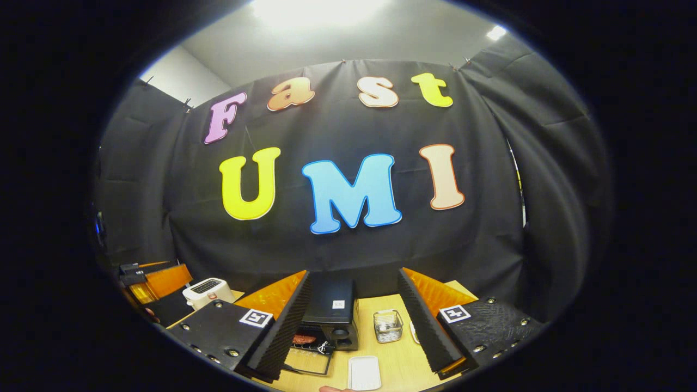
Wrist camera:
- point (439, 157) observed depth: 60.7 centimeters
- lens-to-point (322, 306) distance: 34.8 centimeters
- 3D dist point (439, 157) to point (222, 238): 99.0 centimeters
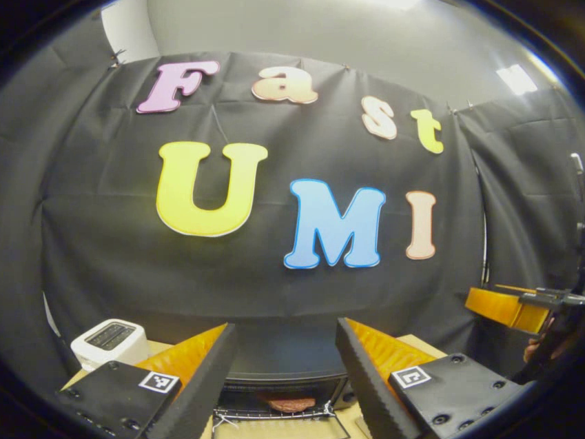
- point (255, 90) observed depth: 70.1 centimeters
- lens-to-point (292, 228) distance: 68.7 centimeters
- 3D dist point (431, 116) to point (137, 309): 158.6 centimeters
